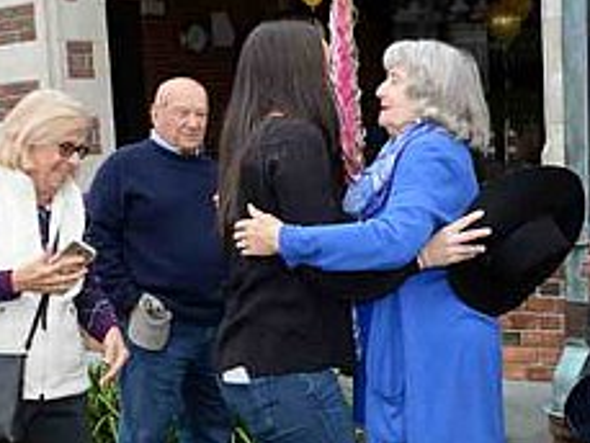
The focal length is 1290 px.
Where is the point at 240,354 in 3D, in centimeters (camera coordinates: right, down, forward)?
(-13, 33, 318)

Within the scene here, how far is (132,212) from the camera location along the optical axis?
471 centimetres

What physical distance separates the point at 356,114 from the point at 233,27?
6383mm

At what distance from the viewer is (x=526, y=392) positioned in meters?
5.50

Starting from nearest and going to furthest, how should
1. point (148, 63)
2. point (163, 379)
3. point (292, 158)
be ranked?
point (292, 158) < point (163, 379) < point (148, 63)

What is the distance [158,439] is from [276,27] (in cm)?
207

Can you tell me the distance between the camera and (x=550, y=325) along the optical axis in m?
5.49

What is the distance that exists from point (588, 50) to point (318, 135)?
222 centimetres

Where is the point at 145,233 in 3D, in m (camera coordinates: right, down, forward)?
(-0.54, 0.04, 4.72)

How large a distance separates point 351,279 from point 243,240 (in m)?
0.28

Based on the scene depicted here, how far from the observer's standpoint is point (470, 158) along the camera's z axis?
3.27 metres

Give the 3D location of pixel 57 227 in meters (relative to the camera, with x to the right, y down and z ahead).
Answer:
(-0.67, 0.02, 3.65)

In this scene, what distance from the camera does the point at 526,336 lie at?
5543 millimetres

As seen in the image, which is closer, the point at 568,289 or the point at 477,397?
the point at 477,397

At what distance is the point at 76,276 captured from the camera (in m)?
3.37

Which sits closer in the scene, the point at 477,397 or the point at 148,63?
the point at 477,397

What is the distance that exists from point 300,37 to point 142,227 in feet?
5.50

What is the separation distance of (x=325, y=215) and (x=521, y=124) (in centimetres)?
781

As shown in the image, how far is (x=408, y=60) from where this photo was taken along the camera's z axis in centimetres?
325

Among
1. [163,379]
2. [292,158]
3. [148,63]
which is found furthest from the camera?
[148,63]

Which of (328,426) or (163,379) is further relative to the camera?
(163,379)

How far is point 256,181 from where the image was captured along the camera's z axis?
312 centimetres

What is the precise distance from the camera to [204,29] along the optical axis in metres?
12.3
